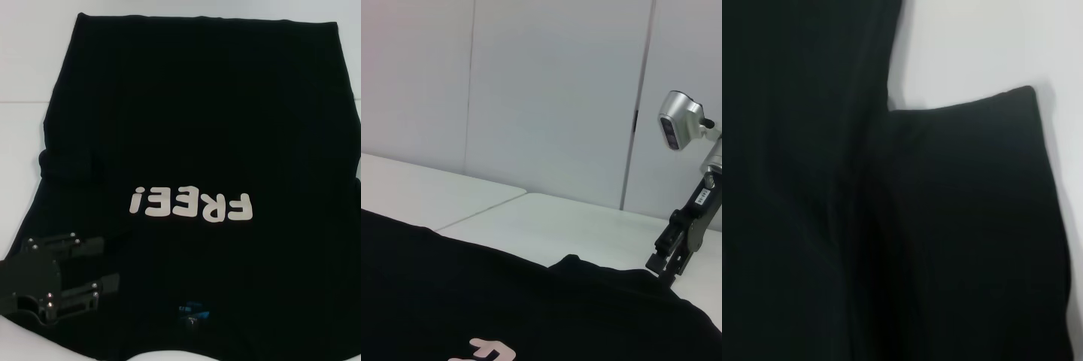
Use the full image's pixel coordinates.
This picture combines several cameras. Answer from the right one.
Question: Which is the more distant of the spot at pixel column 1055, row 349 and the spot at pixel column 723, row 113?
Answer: the spot at pixel column 723, row 113

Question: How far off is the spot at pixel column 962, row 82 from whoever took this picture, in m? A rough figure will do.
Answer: 0.24 m

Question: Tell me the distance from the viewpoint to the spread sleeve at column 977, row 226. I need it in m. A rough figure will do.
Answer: 0.22 m

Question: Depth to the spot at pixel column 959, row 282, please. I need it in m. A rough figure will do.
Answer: 0.22 m

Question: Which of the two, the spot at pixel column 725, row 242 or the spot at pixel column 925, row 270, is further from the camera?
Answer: the spot at pixel column 725, row 242

